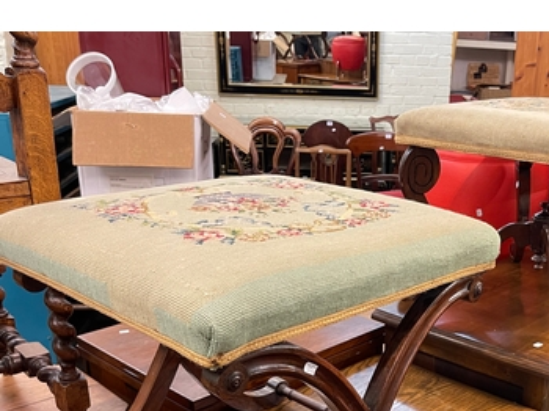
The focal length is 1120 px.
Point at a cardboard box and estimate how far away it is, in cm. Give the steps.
Position in the image: (148, 148)
Opposite edges: (72, 156), (250, 135)
Apparent size = sqrt((250 - 72)^2 + (156 - 135)^2) = 179 px
Real size ≈ 46.2 cm
Depth = focal length * real size / apparent size = 1120 * 46.2 / 179 = 289.1 cm
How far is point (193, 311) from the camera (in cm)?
133.8
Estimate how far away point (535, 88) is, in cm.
302.9
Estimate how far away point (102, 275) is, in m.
1.437
